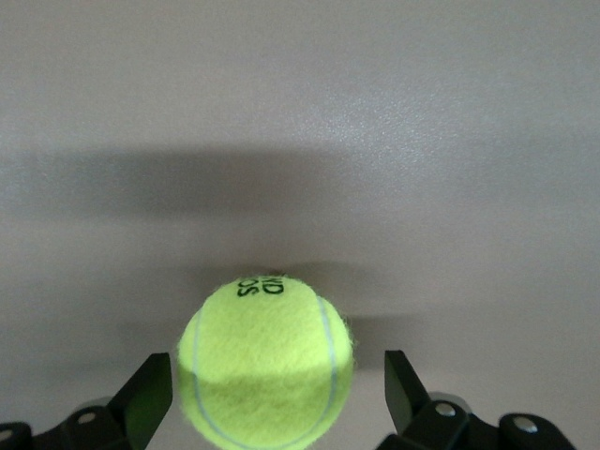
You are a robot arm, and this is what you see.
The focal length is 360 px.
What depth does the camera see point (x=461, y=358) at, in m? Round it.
Approximately 0.18 metres.
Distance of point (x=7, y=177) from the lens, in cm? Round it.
Around 16 centimetres.
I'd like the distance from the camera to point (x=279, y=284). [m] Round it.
Somewhere near 0.14 metres.
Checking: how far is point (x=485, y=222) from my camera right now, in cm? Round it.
Estimated at 17 centimetres.
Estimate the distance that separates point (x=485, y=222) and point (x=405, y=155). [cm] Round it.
I get 5 centimetres.
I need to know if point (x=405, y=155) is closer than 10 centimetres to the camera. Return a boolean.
False
